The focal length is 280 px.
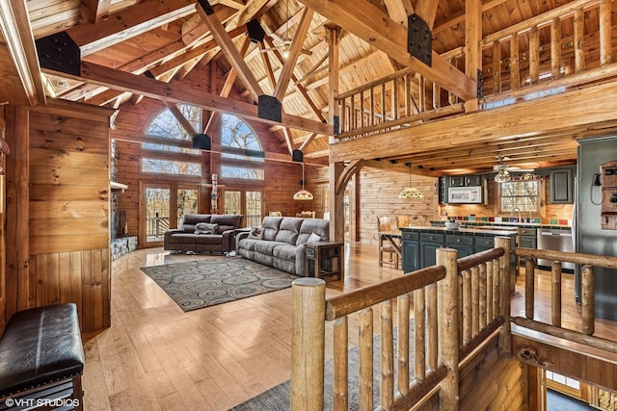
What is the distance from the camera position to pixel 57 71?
9.37ft

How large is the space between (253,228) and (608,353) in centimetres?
619

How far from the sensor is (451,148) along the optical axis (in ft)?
14.5

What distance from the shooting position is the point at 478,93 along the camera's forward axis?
3.46 meters

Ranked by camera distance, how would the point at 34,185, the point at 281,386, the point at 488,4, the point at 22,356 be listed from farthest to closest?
the point at 488,4 > the point at 34,185 > the point at 281,386 > the point at 22,356

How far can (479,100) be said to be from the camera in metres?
3.44

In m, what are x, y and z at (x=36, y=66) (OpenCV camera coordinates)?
(-1.77, -0.90, 1.84)

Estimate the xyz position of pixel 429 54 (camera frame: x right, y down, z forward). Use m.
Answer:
(1.03, -1.29, 2.41)

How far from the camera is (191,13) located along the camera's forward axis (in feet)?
15.5

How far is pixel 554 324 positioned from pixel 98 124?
481 centimetres

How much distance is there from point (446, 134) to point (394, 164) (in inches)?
83.0

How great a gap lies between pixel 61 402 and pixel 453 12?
286 inches

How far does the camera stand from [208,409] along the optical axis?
1.84 meters

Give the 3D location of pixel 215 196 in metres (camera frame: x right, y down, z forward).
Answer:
(-3.18, -0.30, 9.66)

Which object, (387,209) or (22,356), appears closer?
(22,356)

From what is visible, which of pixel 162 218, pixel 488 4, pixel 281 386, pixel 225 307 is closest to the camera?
pixel 281 386

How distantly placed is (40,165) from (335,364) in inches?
124

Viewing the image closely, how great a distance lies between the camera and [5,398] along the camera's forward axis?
1342 mm

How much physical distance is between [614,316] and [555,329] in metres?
1.31

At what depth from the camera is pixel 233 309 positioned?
359cm

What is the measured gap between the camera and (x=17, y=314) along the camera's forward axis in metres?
2.14
